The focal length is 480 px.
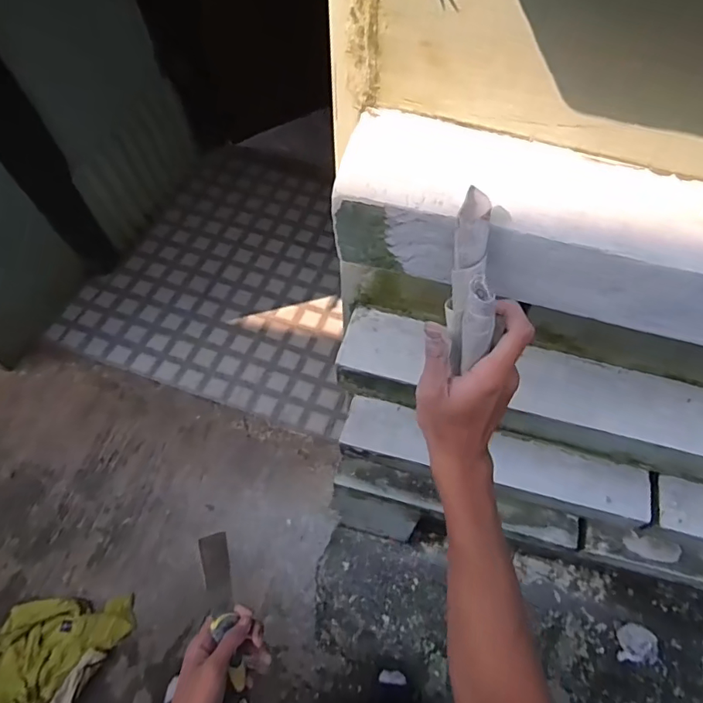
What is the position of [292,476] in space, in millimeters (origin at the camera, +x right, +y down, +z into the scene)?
(-186, 411, 1631)

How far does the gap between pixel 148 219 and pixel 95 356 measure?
657 mm

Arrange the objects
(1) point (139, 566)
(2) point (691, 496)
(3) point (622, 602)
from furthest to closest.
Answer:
(1) point (139, 566), (3) point (622, 602), (2) point (691, 496)

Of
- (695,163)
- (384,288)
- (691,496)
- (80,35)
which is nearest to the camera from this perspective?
(695,163)

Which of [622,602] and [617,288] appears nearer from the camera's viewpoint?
[617,288]

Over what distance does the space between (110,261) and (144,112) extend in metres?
0.61

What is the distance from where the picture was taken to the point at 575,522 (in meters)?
1.01

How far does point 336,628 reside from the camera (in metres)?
1.38

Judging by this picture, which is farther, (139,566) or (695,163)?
(139,566)

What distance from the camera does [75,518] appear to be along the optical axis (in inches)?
61.43

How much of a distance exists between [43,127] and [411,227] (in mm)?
1796

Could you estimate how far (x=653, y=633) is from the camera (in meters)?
1.31

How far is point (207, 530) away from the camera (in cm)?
153.9

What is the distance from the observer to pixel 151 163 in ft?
6.81

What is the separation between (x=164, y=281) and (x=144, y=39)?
2.973 feet

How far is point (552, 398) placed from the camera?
0.60 m

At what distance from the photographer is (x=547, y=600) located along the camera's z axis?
1.36 m

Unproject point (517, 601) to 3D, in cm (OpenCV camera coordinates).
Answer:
(14.3, 21.1, 40.3)

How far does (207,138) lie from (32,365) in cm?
127.3

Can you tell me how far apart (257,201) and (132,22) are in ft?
2.70

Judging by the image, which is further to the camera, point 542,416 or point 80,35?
point 80,35

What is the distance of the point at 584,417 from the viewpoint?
59.2cm

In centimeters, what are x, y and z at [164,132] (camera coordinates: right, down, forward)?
(-76.9, -91.6, 206.8)
